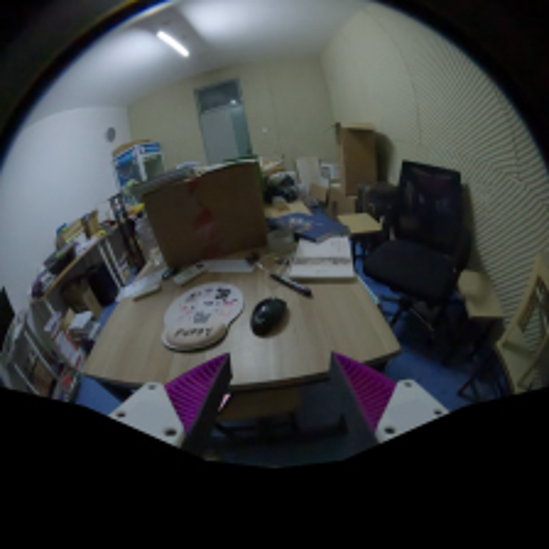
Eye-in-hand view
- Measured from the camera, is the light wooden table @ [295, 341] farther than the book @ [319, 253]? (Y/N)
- N
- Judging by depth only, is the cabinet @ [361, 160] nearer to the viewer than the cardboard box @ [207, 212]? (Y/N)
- N
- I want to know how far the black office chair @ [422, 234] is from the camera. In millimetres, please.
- Its depth is about 1137 mm.
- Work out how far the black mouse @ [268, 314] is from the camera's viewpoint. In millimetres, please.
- Looks like 444 mm.
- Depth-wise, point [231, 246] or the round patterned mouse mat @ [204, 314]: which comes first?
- That would be the round patterned mouse mat @ [204, 314].
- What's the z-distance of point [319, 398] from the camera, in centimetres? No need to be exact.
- 96 cm.
